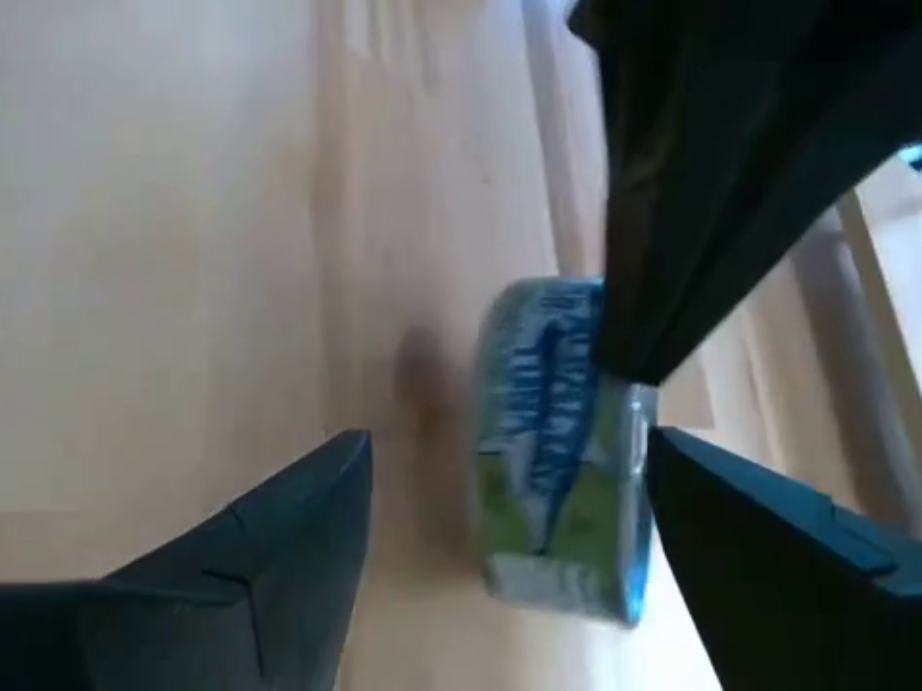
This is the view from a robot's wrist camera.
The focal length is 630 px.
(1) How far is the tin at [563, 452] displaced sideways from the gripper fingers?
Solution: Right 0.4 inches
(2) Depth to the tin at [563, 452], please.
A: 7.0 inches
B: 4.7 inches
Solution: B: 4.7 inches
